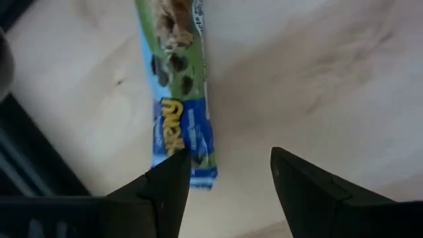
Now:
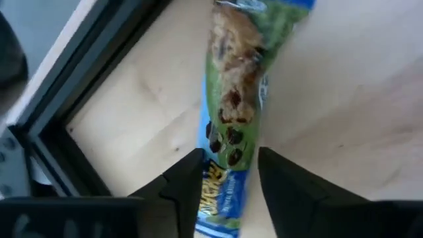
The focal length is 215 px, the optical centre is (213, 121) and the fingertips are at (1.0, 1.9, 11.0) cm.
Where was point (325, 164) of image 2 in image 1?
[262, 95]
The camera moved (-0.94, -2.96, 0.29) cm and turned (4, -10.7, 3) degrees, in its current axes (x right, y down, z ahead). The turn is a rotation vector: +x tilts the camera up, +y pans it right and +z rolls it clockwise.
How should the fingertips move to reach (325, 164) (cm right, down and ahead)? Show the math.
Match in image 1: (262, 95)
Lens distortion: small
Corrected for the turn = (262, 95) rotated by (-4, 10.7, -3) degrees = (305, 105)
Parallax in y = 105 − 164 = -59 px
Pixels from centre = 105 − 121 = -16 px
Depth = (focal length × move down − pixels from centre × move ahead) / parallax = (215 × (-2.96) − (-16) × 0.29) / (-59) = (-636.4 − (-4.64)) / (-59) = -631.76 / (-59) = 10.7 cm
Right of the camera = (x − centre x) × depth / focal length = (325 − 213) × 10.7 / 215 = 5.6 cm
Down from the camera = (y − centre y) × depth / focal length = (164 − 121) × 10.7 / 215 = 2.1 cm
From the fingertips = (right, down, depth) − fingertips = (5.6, 2.1, 10.7) − (1.0, 1.9, 11.0) = (4.6, 0.2, -0.3) cm
Would the fingertips close on that exact spot? maybe
